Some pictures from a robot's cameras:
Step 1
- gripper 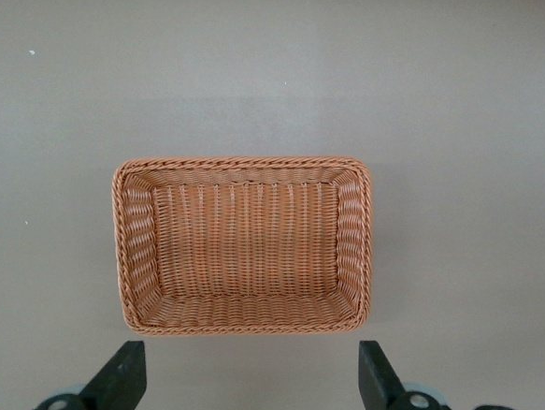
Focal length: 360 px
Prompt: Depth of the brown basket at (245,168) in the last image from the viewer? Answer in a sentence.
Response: Its depth is about 475 mm.

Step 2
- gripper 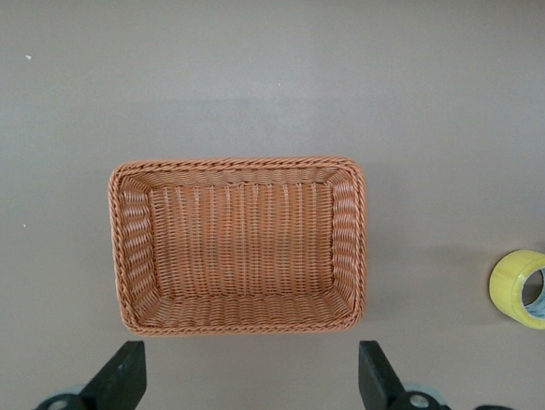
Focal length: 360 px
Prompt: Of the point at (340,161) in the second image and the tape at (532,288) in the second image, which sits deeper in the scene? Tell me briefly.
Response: Looks like the tape at (532,288) in the second image.

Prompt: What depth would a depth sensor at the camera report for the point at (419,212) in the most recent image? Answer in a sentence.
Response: I'd estimate 553 mm.

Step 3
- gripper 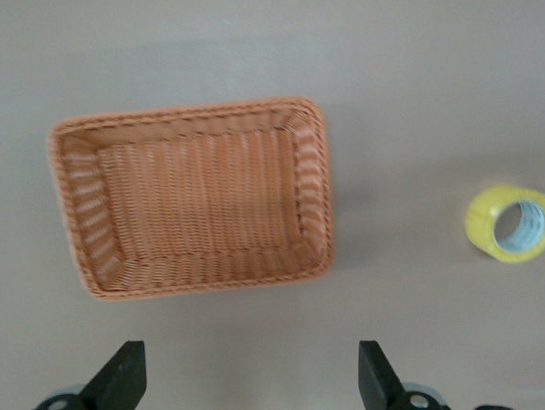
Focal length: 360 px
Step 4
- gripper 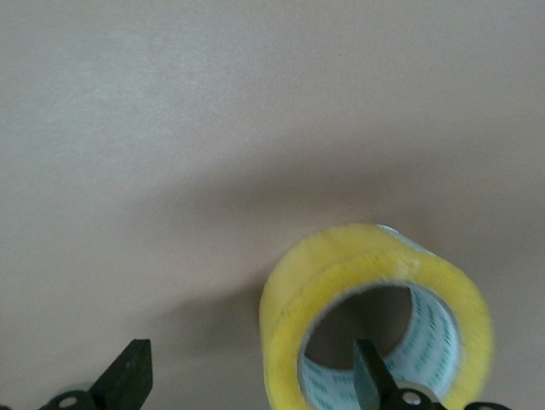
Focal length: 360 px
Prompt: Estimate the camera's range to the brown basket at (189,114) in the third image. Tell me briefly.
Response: 445 mm, roughly.

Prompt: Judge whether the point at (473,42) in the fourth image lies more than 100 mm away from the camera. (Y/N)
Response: Y.

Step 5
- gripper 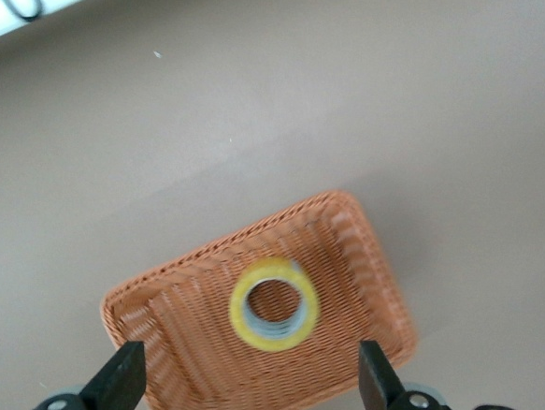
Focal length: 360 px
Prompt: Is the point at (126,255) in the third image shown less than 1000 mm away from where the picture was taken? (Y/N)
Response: Y.

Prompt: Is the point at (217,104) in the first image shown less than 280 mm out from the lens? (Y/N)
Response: N.

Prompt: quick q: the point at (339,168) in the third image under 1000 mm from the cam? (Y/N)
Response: Y.

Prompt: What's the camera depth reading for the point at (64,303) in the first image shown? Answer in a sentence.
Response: Its depth is about 551 mm.

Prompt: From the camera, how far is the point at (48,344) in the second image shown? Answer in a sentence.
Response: Its depth is about 562 mm.

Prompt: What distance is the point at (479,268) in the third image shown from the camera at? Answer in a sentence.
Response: It's about 572 mm away.

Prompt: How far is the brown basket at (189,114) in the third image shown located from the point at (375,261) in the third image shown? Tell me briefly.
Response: approx 347 mm

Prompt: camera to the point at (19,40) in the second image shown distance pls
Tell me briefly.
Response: 515 mm or so.

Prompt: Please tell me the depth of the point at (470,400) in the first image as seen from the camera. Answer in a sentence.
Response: It's about 582 mm away.

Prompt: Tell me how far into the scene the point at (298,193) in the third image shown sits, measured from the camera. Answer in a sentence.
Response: It's roughly 527 mm from the lens.

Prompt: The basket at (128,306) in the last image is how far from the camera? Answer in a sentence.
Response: The camera is 461 mm from the basket at (128,306) in the last image.

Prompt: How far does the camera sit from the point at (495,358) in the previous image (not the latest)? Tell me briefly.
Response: Approximately 225 mm.

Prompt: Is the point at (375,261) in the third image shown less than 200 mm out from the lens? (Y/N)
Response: N.

